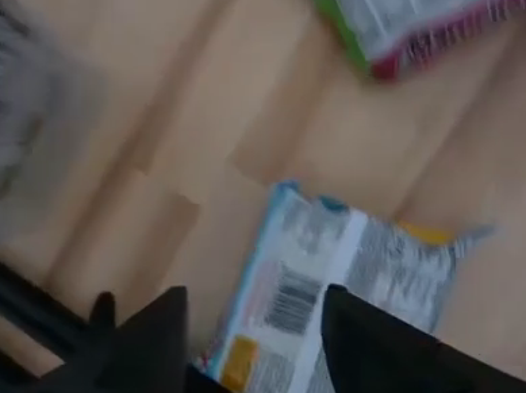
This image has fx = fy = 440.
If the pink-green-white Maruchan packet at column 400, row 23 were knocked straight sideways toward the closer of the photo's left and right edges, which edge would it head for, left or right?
right

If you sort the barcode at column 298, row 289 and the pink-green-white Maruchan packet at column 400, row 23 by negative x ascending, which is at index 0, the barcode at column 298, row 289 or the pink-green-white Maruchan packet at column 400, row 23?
the pink-green-white Maruchan packet

